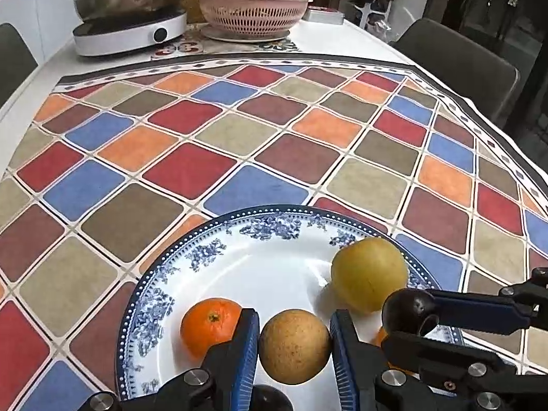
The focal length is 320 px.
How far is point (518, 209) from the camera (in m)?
0.324
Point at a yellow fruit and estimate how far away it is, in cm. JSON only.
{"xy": [368, 270], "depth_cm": 18.1}
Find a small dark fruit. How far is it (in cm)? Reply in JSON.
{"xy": [270, 408], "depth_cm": 14.0}
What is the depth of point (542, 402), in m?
0.067
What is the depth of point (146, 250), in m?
0.218
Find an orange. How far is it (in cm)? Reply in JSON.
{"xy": [209, 321], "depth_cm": 15.7}
